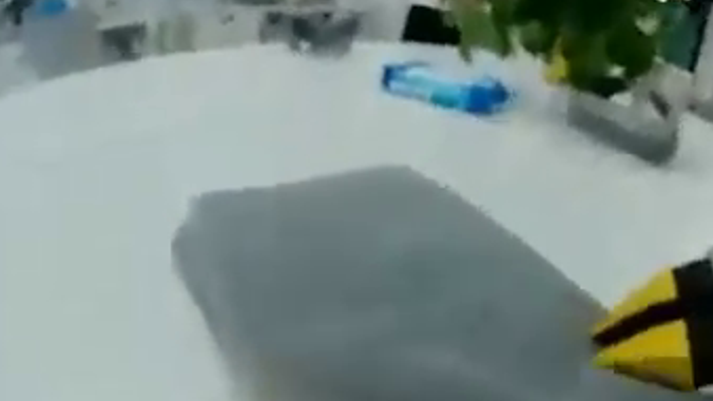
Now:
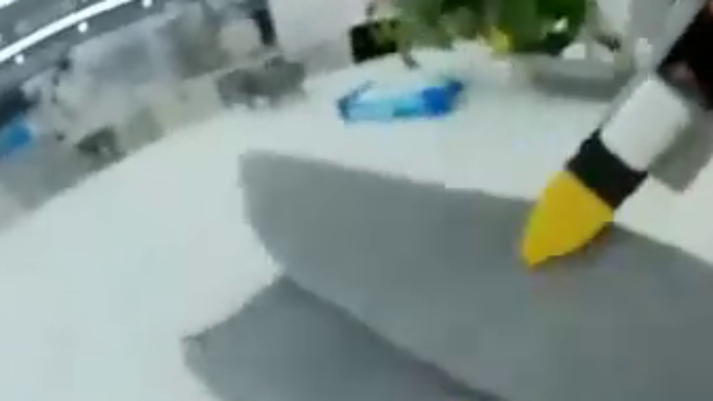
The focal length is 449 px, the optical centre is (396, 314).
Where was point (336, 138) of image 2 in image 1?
[372, 103]
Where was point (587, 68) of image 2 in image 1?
[628, 118]
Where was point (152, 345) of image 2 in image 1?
[142, 245]
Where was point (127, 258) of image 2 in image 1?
[135, 153]
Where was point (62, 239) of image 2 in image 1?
[72, 116]
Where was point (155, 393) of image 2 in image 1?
[132, 294]
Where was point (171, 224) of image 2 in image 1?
[188, 134]
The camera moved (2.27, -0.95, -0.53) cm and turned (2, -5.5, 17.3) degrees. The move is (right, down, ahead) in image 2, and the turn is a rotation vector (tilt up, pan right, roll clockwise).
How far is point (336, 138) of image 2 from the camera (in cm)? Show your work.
In image 1: (372, 103)
Lens distortion: too large to triangulate
Depth by eye ≈ 55.4 cm
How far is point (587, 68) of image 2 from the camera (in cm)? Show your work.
In image 1: (628, 118)
Lens distortion: too large to triangulate
Depth by eye ≈ 51.5 cm
